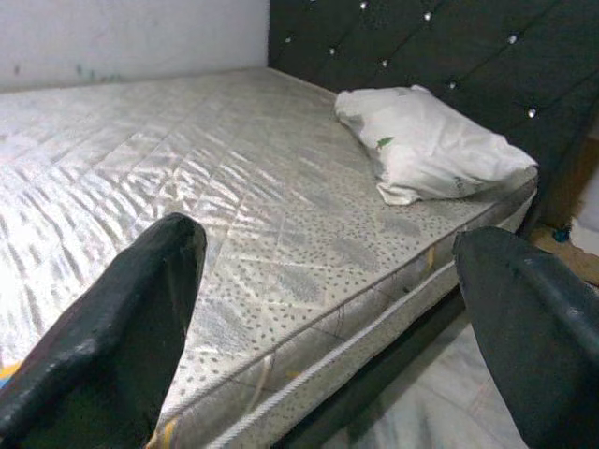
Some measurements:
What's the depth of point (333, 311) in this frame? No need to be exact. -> The depth is 60 cm.
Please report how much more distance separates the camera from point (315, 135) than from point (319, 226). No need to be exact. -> About 40 cm further away.
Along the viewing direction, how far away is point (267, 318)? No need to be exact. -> It's 57 cm away.
